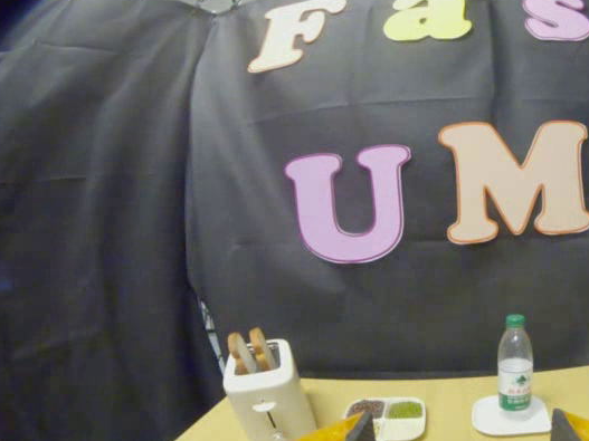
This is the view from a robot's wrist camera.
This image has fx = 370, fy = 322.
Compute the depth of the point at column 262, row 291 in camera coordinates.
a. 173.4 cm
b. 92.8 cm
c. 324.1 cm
b.
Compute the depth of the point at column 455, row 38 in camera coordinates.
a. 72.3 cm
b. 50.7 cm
a.
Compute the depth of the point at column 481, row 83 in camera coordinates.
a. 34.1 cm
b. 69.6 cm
b.
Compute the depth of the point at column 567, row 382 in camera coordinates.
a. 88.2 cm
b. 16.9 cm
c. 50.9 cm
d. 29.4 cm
c.
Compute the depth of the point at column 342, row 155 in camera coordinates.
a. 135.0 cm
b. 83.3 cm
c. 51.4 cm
b.
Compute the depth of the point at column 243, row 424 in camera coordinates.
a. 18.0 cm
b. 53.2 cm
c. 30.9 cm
b.
